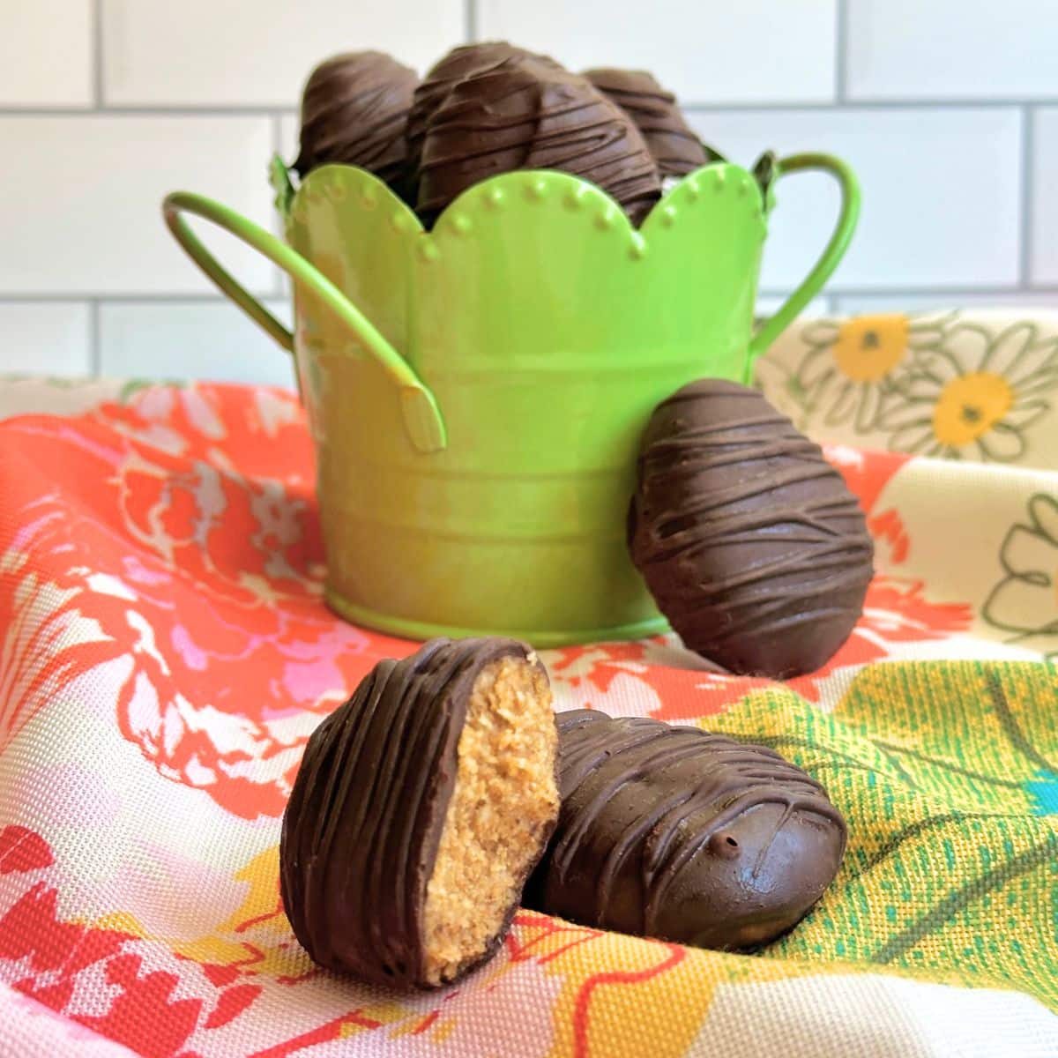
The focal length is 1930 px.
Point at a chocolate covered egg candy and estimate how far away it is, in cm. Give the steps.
Location: (747, 533)
Edges: (681, 390), (810, 671)
Size in pixels = √((810 - 681)² + (671 - 390)²) = 309 px
Physical size ≈ 6.3 cm
Depth = focal length × physical size / size in pixels = 1930 × 6.3 / 309 = 39.3 cm
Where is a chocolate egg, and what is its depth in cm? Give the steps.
Location: (422, 814)
Edges: (349, 972), (498, 639)
Size in pixels = √((498 - 349)² + (972 - 639)²) = 365 px
Physical size ≈ 5.5 cm
Depth = focal length × physical size / size in pixels = 1930 × 5.5 / 365 = 29.1 cm
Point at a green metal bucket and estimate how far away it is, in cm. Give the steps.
Location: (502, 382)
Edges: (322, 519), (819, 154)
Size in pixels = √((819 - 322)² + (519 - 154)²) = 617 px
Physical size ≈ 13.4 cm
Depth = focal length × physical size / size in pixels = 1930 × 13.4 / 617 = 41.9 cm
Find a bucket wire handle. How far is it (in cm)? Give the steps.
Location: (321, 286)
Edges: (166, 196), (445, 437)
Size in pixels = √((445 - 166)² + (437 - 196)²) = 369 px
Physical size ≈ 7.9 cm
Depth = focal length × physical size / size in pixels = 1930 × 7.9 / 369 = 41.3 cm
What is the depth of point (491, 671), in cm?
29.7
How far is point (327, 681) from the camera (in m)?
0.397
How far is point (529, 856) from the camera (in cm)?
30.4
